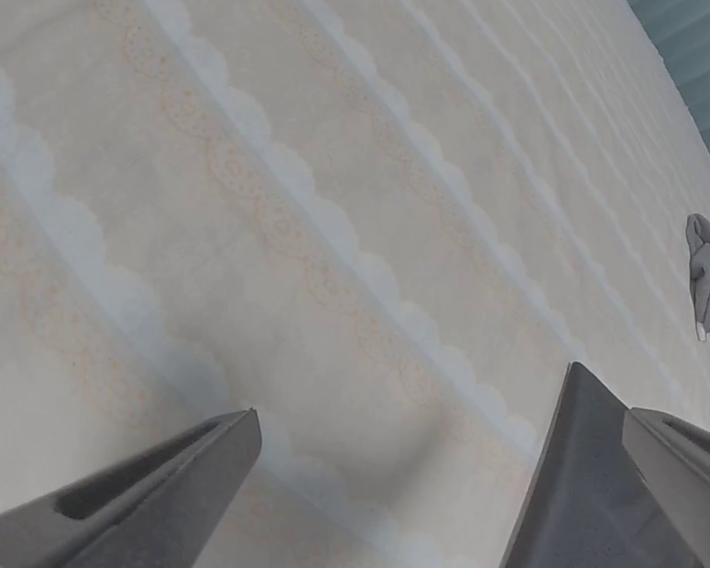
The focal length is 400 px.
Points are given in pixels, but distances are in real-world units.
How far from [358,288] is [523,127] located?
0.631 ft

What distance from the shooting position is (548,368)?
0.217m

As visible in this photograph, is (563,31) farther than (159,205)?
Yes

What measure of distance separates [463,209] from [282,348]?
4.79 inches

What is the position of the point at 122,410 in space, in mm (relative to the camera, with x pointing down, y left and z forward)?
(38, 70, 114)

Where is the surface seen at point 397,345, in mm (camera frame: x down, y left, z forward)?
(26, -18, 168)

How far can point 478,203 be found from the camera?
21.4cm

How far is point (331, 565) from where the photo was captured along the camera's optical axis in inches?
5.26

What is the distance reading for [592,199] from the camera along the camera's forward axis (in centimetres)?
29.3

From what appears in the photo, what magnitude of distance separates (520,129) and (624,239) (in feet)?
0.534

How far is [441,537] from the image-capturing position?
0.158 m

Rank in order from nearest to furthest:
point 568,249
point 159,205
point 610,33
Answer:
point 159,205
point 568,249
point 610,33

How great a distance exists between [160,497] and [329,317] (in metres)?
0.095

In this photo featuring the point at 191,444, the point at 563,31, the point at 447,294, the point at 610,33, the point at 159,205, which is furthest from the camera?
the point at 610,33

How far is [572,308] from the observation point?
24.3 centimetres

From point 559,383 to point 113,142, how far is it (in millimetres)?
250

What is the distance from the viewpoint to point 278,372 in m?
0.141

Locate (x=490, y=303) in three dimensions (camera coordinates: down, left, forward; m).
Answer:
(0.011, -0.071, 0.203)

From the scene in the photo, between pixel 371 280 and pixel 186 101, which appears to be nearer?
pixel 186 101

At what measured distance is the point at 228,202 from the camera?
0.143m

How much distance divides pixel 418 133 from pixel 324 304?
10.8 cm

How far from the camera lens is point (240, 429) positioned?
10.0 centimetres

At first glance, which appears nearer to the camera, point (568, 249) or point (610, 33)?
point (568, 249)
